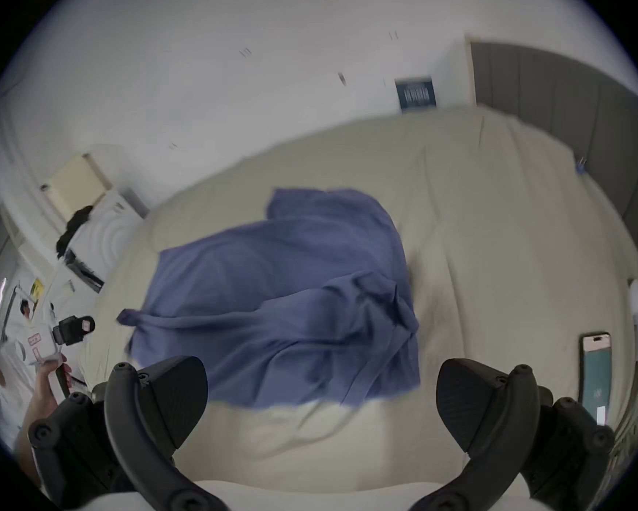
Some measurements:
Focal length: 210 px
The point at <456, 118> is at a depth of 50.9 cm.
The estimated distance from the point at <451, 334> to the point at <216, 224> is 59.0 cm.
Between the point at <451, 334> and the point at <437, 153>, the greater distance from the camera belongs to the point at <437, 153>.
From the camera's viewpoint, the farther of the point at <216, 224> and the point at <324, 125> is the point at <324, 125>.
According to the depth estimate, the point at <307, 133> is 90.4 cm from the camera.
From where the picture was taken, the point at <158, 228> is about 79.0 cm away.
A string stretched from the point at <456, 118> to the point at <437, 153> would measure 32.2 cm.
